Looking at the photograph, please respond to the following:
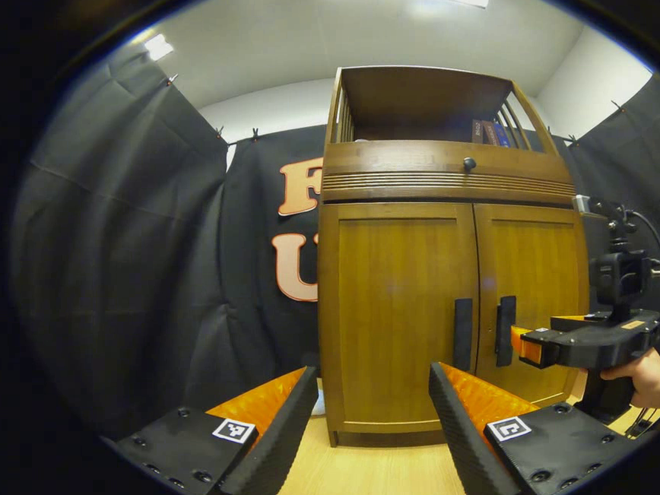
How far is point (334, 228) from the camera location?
0.43 m

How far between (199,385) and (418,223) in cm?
103.6

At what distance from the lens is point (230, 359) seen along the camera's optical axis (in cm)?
91.5

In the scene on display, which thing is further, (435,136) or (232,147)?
(232,147)

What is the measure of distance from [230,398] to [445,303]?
1034 millimetres

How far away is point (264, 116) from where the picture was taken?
155.2cm

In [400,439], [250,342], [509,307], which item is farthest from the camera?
[250,342]

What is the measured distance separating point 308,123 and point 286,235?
78.8cm

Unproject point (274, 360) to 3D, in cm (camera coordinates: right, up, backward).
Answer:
(-30.3, -64.2, -109.6)

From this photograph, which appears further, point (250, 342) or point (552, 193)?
point (250, 342)

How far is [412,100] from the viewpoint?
0.71 m

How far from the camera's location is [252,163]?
121.9 cm

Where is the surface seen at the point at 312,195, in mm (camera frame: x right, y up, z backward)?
(-83, 270, -1085)

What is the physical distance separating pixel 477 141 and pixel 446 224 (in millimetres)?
492

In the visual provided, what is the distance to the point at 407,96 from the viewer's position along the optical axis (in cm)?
68.8

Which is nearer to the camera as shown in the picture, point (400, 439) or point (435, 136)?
point (400, 439)

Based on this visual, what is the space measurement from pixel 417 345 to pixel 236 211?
3.430ft

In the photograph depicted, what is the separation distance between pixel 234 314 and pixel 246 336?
13.4cm

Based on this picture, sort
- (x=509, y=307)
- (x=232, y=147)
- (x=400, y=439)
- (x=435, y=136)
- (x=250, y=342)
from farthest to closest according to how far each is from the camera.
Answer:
1. (x=232, y=147)
2. (x=250, y=342)
3. (x=435, y=136)
4. (x=400, y=439)
5. (x=509, y=307)

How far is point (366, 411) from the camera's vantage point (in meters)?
0.37

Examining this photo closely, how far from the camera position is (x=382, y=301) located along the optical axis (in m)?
0.40

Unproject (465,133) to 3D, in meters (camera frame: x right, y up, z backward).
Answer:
(0.538, 0.557, -0.797)

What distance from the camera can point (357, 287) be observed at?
1.351 feet
